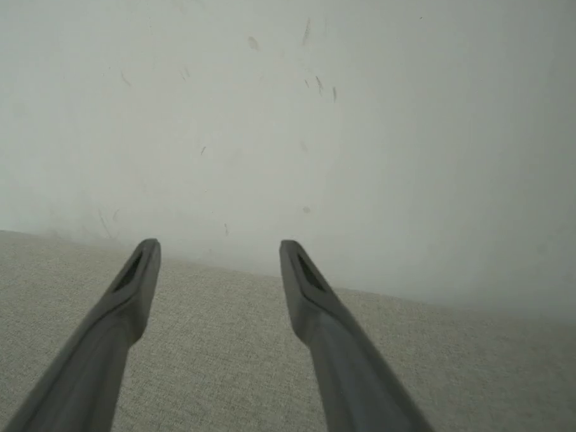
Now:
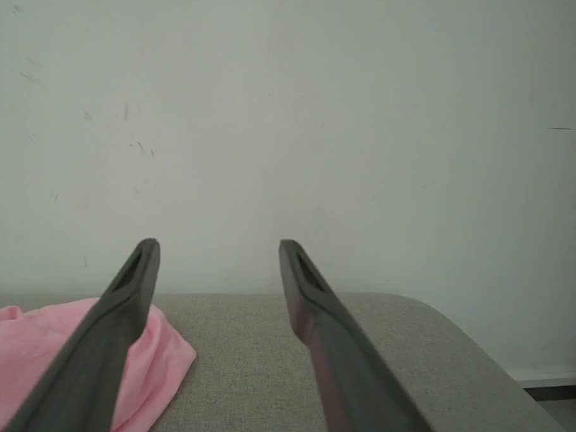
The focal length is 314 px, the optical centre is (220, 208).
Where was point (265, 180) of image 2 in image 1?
[516, 141]
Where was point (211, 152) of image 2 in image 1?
[429, 93]
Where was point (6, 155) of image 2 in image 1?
[152, 97]
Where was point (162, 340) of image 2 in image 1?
hidden
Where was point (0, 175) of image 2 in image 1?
[146, 120]
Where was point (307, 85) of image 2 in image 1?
out of view
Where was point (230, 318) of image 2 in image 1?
[460, 359]
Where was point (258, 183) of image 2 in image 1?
[502, 145]
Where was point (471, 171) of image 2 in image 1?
out of view
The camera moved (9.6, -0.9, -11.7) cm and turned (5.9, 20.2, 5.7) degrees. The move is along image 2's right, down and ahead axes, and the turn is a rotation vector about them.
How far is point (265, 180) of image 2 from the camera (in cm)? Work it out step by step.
Same point in image 1: (516, 141)
Lens distortion: too large to triangulate
Estimated depth ≈ 51.6 cm
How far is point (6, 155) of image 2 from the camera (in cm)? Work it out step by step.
Same point in image 1: (152, 97)
Lens distortion: small
With the camera's turn undone = (152, 97) rotated by (-5.9, -20.2, -5.7) degrees = (14, 132)
Disparity in y = 132 - 155 = -23 px
Pixels from centre = 132 - 208 = -76 px
Depth = (focal length × move down - pixels from centre × move ahead) / disparity = (314 × (-0.9) - (-76) × (-11.7)) / (-23) = (-282.6 - 889.2) / (-23) = -1171.8 / (-23) = 50.9 cm
